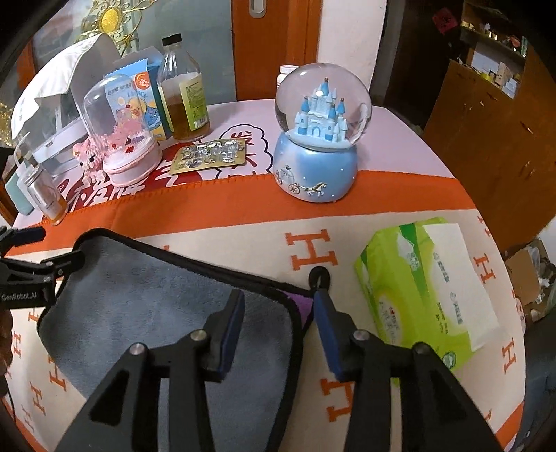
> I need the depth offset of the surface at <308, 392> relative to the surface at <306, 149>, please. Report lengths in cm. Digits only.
-5.4
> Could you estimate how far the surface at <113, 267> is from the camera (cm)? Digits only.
18.3
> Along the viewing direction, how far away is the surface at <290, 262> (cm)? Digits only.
20.6
